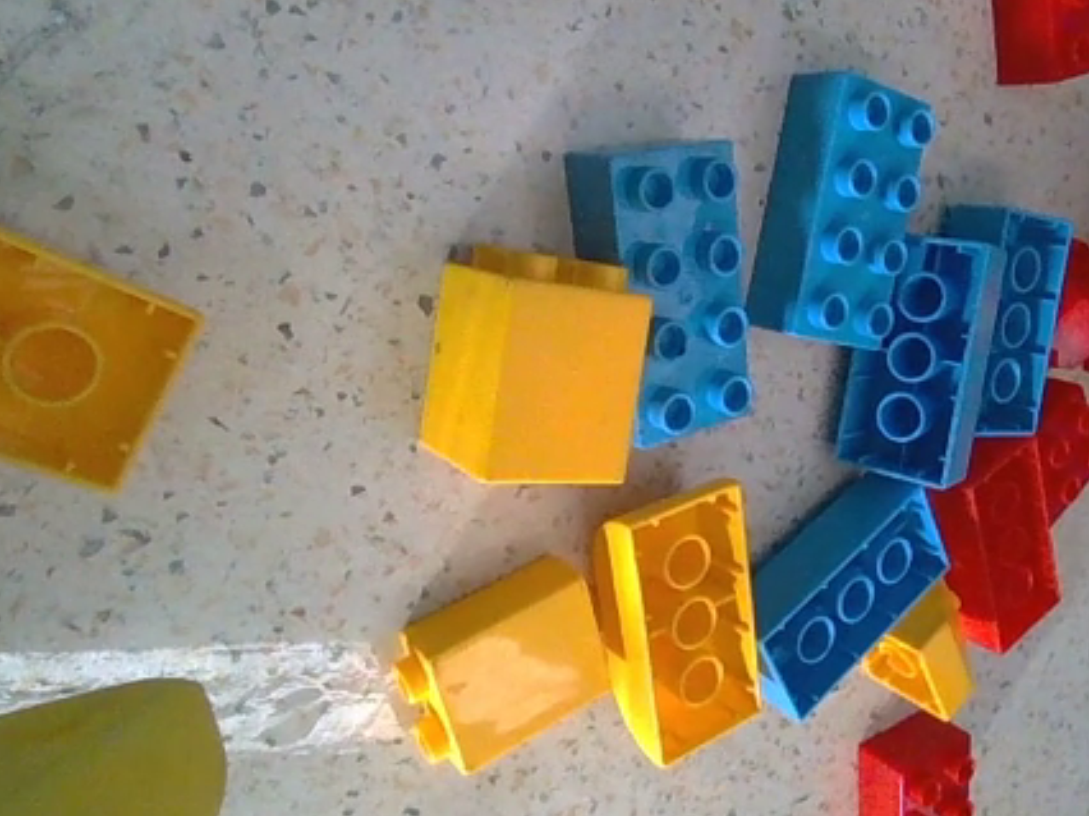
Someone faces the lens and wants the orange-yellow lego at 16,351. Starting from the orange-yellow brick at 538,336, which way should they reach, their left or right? right
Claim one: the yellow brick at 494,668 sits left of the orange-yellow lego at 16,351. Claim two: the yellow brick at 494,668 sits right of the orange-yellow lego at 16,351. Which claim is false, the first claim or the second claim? the first claim
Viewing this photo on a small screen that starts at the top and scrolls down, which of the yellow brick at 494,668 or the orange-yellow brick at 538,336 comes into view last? the yellow brick
